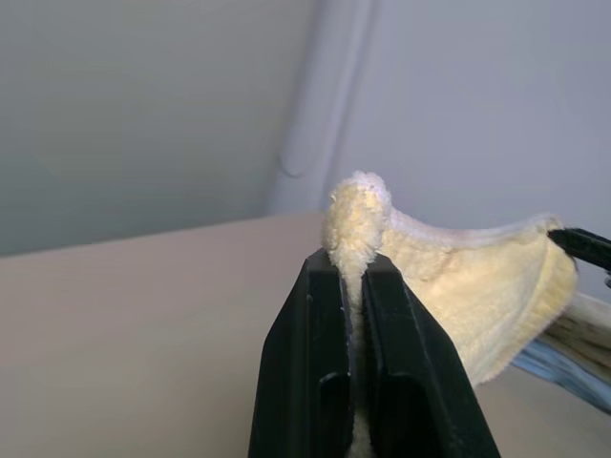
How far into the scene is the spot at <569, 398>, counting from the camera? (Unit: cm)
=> Maybe 44 centimetres.
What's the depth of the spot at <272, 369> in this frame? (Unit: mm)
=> 61 millimetres from the camera.
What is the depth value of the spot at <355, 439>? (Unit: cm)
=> Maybe 6 centimetres.
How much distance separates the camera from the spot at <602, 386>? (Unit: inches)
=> 17 inches or so.
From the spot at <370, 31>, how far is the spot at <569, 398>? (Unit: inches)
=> Just about 34 inches.
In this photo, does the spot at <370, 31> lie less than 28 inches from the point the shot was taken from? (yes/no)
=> no
